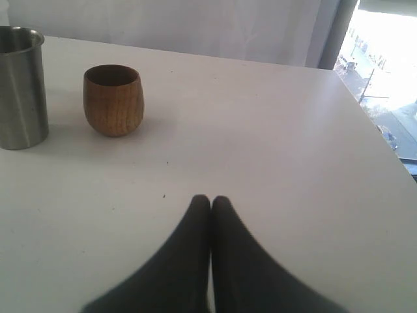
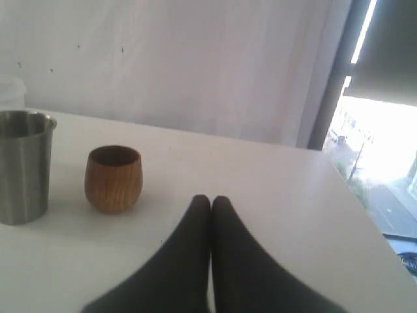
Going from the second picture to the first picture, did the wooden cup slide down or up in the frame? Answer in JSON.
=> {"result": "up"}
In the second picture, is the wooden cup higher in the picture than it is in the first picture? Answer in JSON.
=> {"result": "no"}
